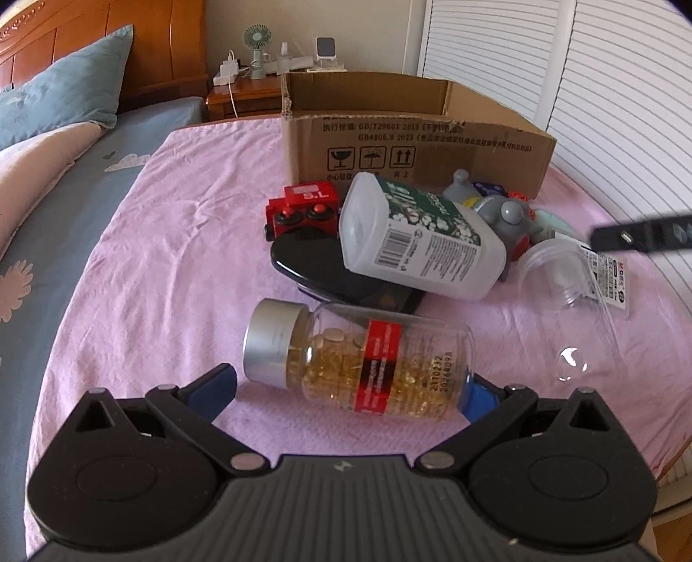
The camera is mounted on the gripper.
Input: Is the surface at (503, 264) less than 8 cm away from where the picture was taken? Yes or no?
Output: No.
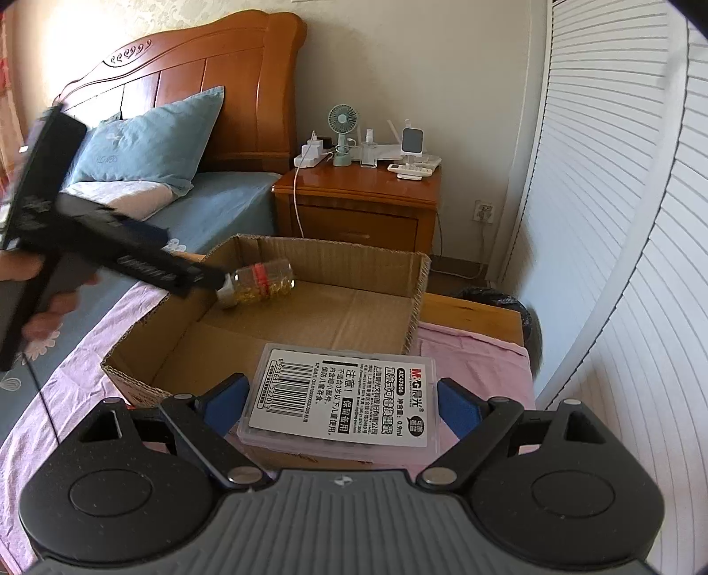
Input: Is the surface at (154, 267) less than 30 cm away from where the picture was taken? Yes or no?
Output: Yes.
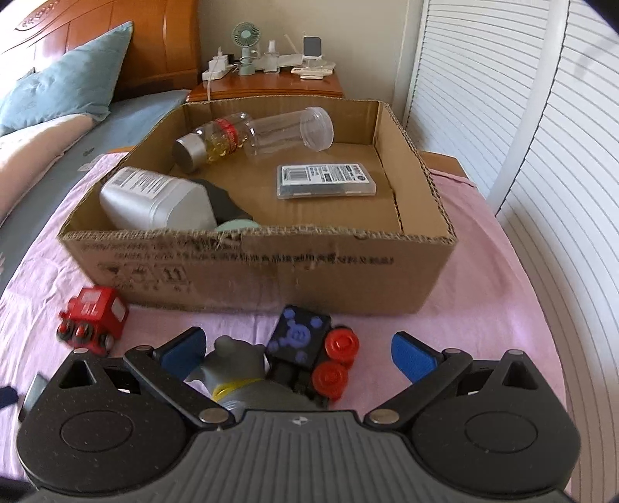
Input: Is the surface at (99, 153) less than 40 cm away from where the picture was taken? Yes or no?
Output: No.
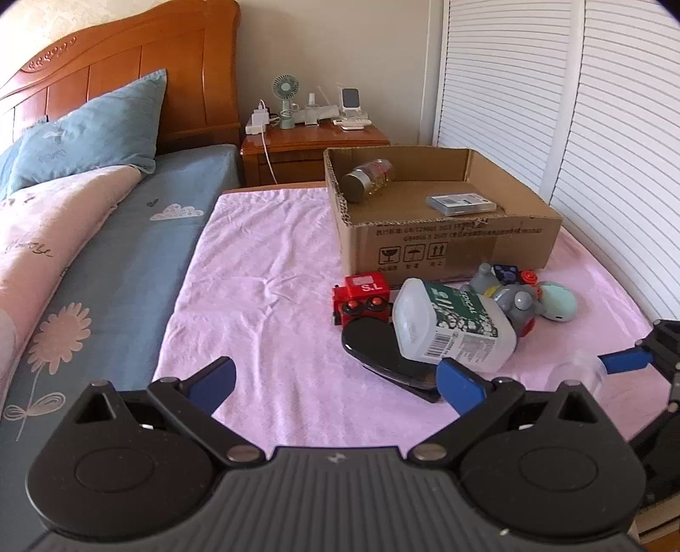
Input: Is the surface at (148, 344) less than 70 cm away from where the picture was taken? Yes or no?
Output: Yes.
